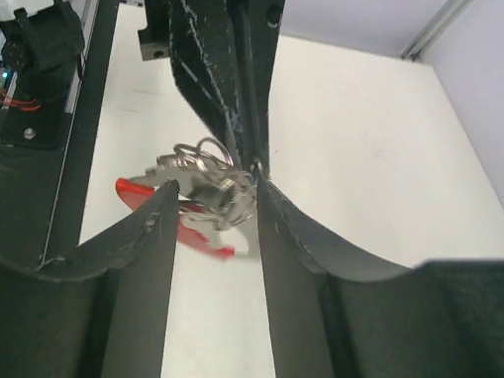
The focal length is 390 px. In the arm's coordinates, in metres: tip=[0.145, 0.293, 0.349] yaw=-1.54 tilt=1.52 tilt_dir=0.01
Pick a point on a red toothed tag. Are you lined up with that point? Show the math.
Red toothed tag: at (135, 194)
Spot straight below the gripper: (131, 339)
Offset right in the picture ~ -0.029 m
Offset up in the picture ~ 0.024 m
Picture right, in the arm's axes = (cos(yaw), sin(yaw)) = (cos(-1.54), sin(-1.54)) = (0.031, -1.000)
Picture up, in the arm's axes = (-sin(yaw), cos(yaw)) = (1.000, 0.031)
Move = offset right * picture right + offset up * picture up = -0.029 * (0.031, -1.000) + 0.024 * (1.000, 0.031) = (0.023, 0.030) m
Goal = tip + move = (0.145, 0.293) + (0.023, 0.030) = (0.168, 0.323) m
Distance to move = sqrt(0.023**2 + 0.030**2) = 0.038 m
Lined up (within 0.02 m)? 0.038 >= 0.02, so no
